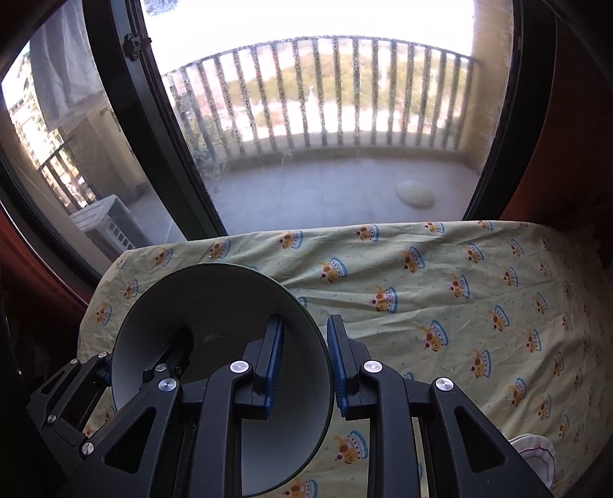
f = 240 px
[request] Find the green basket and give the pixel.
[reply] I can't spot any green basket.
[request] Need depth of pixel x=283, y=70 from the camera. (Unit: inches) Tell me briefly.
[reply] The camera is separated from pixel x=283, y=70 by 12.6 in.
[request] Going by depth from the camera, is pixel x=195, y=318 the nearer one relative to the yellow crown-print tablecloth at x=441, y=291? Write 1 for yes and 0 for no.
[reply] 1
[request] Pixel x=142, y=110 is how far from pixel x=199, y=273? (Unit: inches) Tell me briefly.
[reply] As the crow flies, pixel x=199, y=273 to pixel x=142, y=110 is 15.1 in.
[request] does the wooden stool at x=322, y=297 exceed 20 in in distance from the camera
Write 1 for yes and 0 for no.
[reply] The camera can't see the wooden stool from here.
